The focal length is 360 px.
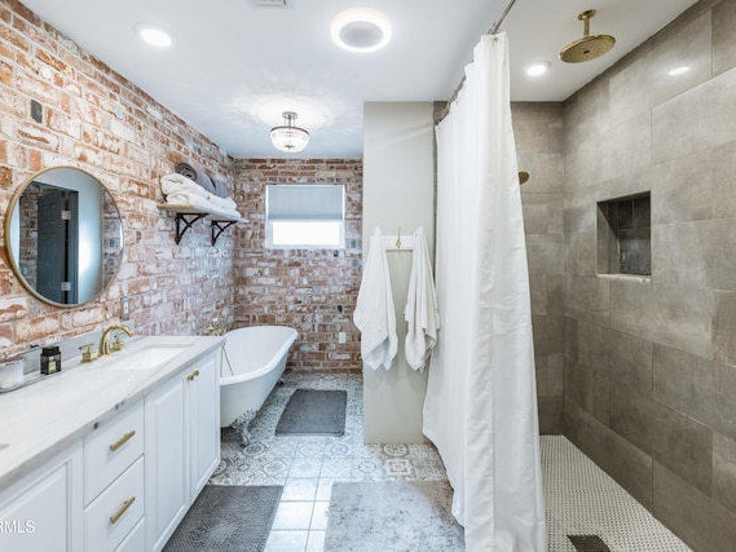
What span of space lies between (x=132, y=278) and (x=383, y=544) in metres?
2.09

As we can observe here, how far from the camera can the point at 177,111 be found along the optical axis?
265cm

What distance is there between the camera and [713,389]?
159 cm

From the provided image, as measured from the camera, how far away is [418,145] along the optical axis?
2.58m

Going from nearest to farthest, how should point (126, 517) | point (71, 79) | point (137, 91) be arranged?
point (126, 517)
point (71, 79)
point (137, 91)

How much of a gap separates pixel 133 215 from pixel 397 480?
7.65 feet

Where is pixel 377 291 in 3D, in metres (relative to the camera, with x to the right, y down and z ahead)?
(0.06, 0.11, 2.45)

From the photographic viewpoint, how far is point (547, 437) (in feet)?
8.77

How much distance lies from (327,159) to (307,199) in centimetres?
50

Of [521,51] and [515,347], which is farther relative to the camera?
[521,51]

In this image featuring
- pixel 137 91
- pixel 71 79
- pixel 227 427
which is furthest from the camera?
pixel 227 427

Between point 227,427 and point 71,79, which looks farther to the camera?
point 227,427

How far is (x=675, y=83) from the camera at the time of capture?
1742 millimetres

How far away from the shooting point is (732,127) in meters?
1.49

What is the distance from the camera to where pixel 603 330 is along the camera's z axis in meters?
2.28

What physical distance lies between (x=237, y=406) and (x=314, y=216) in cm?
224

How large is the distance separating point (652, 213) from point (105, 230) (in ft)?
9.65

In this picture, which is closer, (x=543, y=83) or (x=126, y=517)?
(x=126, y=517)

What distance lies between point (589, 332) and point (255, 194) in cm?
343

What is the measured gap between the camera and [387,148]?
101 inches

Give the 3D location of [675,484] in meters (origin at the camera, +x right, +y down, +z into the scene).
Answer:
(1.47, 1.00, 1.76)

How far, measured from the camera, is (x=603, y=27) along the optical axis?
1792 millimetres

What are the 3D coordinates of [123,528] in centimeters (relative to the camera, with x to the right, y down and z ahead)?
(-92, 95, 132)
